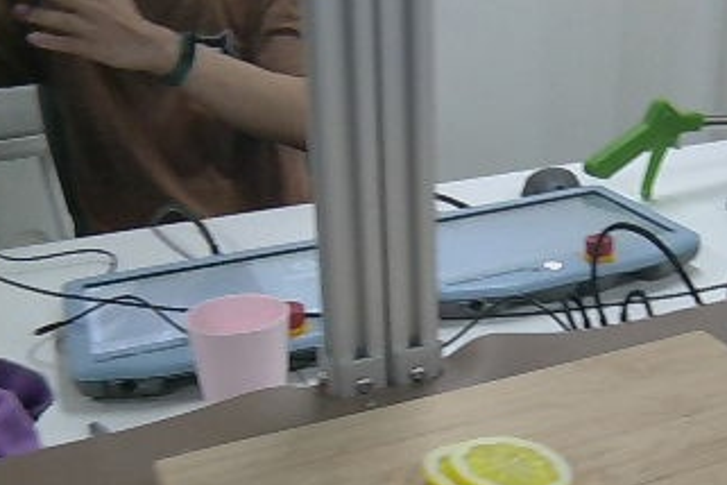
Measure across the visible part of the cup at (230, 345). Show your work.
Real size ≈ 6.9 cm
Edge pixels: (194, 353), (289, 334)
Size in the image = √((289 - 194)² + (353 - 334)²) = 97 px
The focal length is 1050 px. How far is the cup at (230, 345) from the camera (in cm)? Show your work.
Distance = focal length × real size / size in the image = 1050 × 6.9 / 97 = 74.7 cm
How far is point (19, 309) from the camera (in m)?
1.005
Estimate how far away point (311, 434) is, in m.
0.538
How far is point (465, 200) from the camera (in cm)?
126.8
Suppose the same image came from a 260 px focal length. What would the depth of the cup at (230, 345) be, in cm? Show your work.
Distance = focal length × real size / size in the image = 260 × 6.9 / 97 = 18.5 cm
